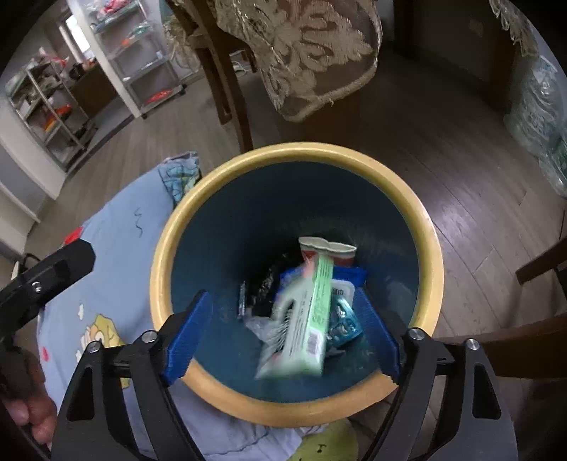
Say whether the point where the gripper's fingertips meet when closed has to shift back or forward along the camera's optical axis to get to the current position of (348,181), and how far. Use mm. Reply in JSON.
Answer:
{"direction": "forward", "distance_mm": 89}

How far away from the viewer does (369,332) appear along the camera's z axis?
0.291ft

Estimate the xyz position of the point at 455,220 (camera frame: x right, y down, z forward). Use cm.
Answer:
(41.8, -3.5, 41.0)

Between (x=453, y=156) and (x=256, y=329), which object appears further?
(x=453, y=156)

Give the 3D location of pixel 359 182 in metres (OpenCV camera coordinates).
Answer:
(0.077, -0.053, 0.209)

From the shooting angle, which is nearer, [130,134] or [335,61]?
[335,61]

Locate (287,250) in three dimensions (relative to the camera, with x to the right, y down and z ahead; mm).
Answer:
(6, 27, 370)

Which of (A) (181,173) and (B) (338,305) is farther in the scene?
(A) (181,173)

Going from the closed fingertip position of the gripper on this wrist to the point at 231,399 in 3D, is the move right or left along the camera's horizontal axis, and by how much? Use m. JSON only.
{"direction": "left", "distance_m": 0.040}

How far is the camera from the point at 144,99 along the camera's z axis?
3.590 feet

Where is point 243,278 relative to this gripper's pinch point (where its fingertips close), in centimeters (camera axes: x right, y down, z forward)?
(-6.5, 3.2, 20.5)

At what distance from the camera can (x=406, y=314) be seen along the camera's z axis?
0.151 meters

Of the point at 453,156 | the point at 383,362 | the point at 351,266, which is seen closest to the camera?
the point at 383,362

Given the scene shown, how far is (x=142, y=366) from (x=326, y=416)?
4.75 inches

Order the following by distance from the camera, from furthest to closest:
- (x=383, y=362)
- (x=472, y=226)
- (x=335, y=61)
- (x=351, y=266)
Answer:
1. (x=472, y=226)
2. (x=351, y=266)
3. (x=335, y=61)
4. (x=383, y=362)

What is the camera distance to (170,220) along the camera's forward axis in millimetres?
209

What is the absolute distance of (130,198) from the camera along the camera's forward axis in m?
0.297

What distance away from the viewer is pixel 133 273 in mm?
228

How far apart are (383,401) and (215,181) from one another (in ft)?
1.504

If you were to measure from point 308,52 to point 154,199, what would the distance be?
0.894 feet

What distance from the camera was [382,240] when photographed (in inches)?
9.02

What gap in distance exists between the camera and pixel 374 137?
57.6 cm

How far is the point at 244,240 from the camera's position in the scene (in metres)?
0.303

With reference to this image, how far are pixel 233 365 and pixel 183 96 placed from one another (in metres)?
1.471

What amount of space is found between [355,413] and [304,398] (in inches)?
1.88

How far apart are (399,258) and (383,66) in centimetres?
120.0

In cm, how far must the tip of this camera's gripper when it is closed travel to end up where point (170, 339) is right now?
7.5
